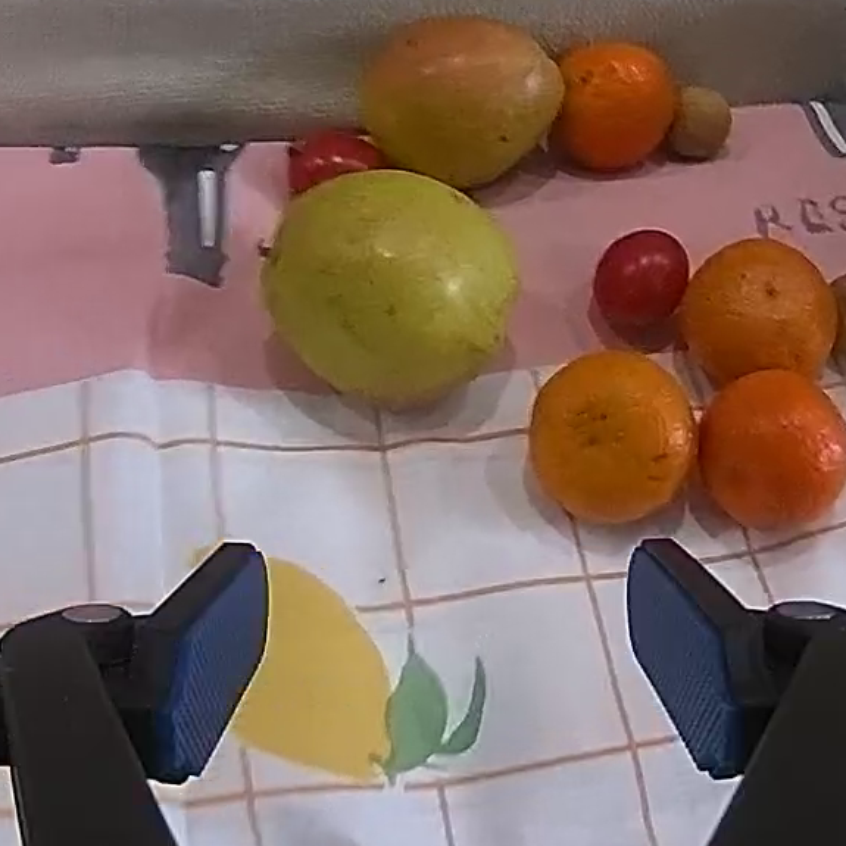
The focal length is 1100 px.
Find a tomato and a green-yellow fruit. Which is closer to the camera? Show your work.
Tomato: at (639, 281), depth ≈ 31.4 cm
Green-yellow fruit: at (393, 287), depth ≈ 27.7 cm
Depths: 27.7 < 31.4
Closer: green-yellow fruit
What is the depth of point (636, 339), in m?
0.326
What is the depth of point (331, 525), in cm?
28.1
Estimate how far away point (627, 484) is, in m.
0.270
